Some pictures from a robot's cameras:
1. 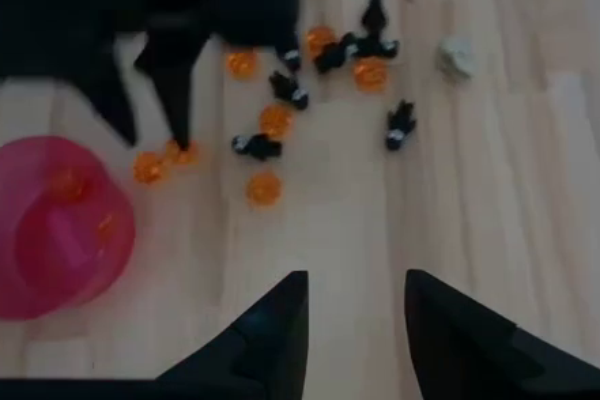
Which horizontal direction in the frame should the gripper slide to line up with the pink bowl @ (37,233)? left
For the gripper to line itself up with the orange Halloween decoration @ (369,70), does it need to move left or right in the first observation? right
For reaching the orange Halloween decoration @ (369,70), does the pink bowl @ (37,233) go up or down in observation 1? up
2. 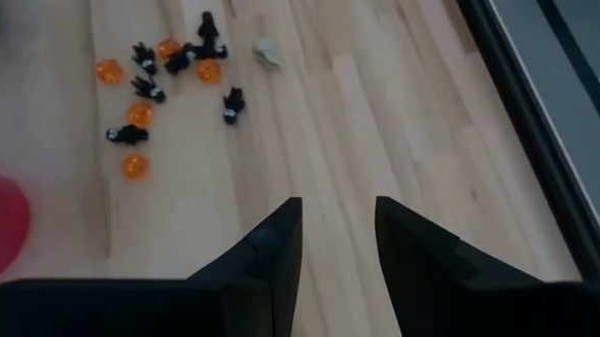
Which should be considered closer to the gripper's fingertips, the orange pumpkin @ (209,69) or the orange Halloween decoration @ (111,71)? orange pumpkin
